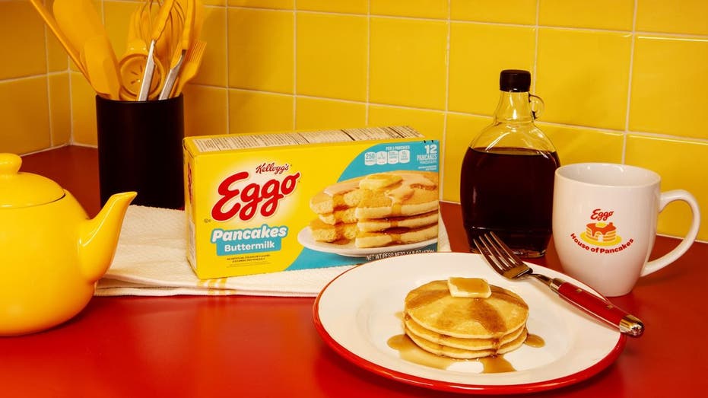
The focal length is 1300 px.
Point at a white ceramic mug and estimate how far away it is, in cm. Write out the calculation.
Position in the image: (612, 224)
Edge pixels: (554, 187), (674, 260)
Size in pixels = √((674 - 554)² + (260 - 187)²) = 140 px
Real size ≈ 12.4 cm
Distance from the camera = focal length · real size / size in pixels = 1300 · 12.4 / 140 = 115.1 cm
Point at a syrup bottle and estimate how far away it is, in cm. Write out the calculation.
Position in the image: (510, 173)
Edge pixels: (509, 246), (515, 69)
Size in pixels = √((515 - 509)² + (246 - 69)²) = 177 px
Real size ≈ 16.8 cm
Distance from the camera = focal length · real size / size in pixels = 1300 · 16.8 / 177 = 123.4 cm
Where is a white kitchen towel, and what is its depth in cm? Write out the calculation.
Position in the image: (174, 272)
Edge pixels: (116, 257), (448, 248)
Size in pixels = √((448 - 116)² + (257 - 248)²) = 332 px
Real size ≈ 30.1 cm
Distance from the camera = focal length · real size / size in pixels = 1300 · 30.1 / 332 = 117.9 cm
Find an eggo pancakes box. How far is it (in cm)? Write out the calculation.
Position in the image: (309, 198)
Edge pixels: (186, 209), (437, 186)
Size in pixels = √((437 - 186)² + (209 - 186)²) = 252 px
Real size ≈ 22.8 cm
Distance from the camera = focal length · real size / size in pixels = 1300 · 22.8 / 252 = 117.6 cm
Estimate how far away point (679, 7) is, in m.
1.27
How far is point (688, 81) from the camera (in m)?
1.28
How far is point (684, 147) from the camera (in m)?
1.30
